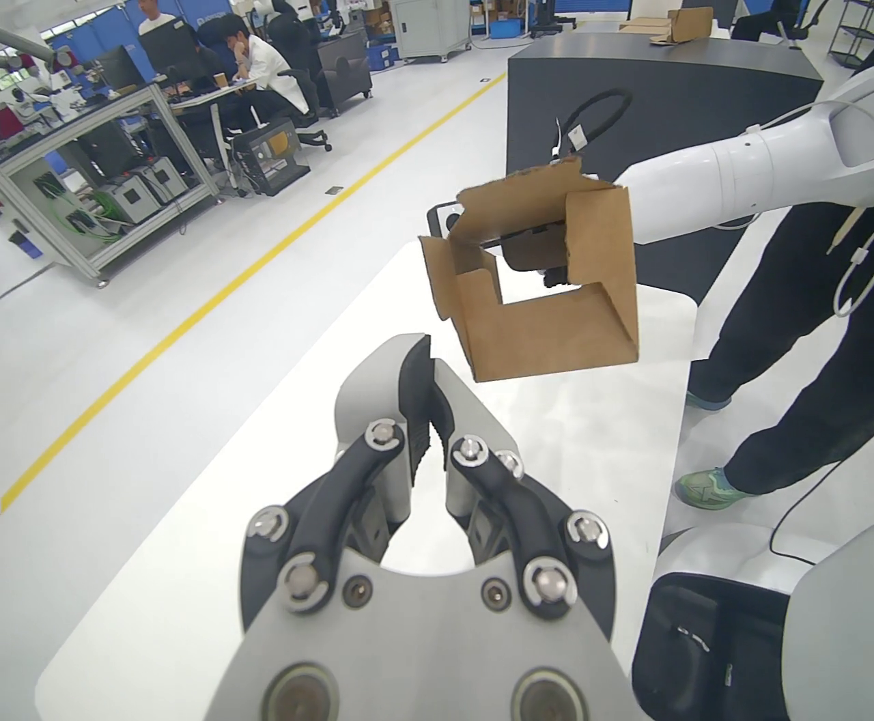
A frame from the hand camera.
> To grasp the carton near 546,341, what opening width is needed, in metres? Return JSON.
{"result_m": 0.089}
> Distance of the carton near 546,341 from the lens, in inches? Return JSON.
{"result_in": 6.3}
